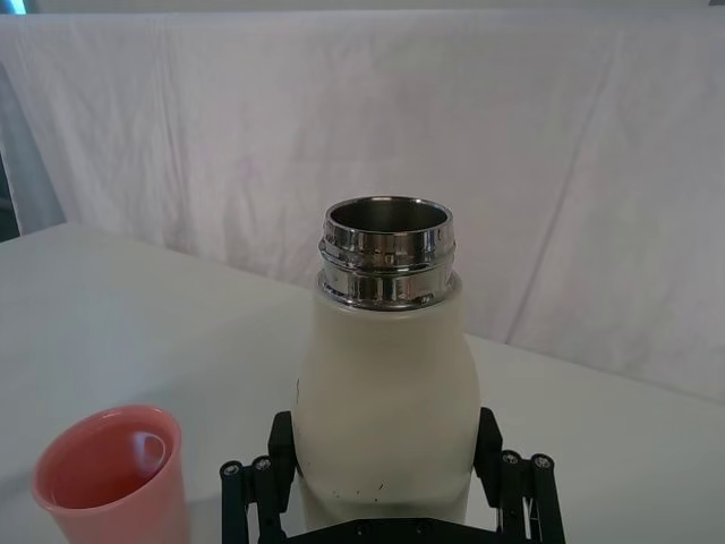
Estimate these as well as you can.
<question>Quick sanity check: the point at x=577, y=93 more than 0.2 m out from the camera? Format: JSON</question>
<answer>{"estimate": true}</answer>
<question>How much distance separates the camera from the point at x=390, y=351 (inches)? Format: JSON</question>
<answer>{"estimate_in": 5.2}</answer>
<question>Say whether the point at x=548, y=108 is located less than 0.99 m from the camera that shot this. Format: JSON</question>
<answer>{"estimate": true}</answer>
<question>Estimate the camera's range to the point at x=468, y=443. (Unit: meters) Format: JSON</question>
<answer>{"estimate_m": 0.153}</answer>
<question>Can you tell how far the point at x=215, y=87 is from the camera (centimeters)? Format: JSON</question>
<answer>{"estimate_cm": 58.3}</answer>
